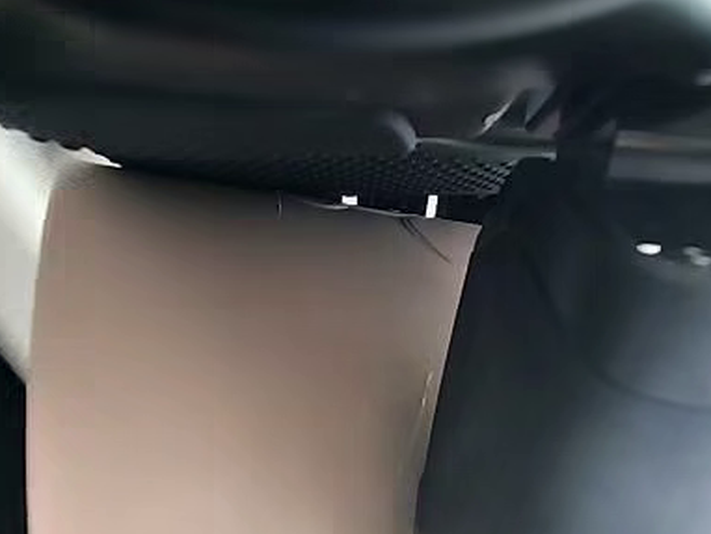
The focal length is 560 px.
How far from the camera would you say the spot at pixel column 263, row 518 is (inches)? 3.4
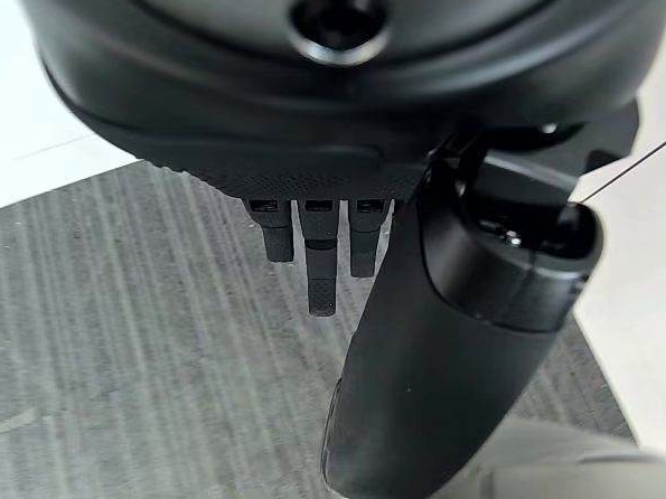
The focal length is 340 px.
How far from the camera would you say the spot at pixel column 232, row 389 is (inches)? 20.6
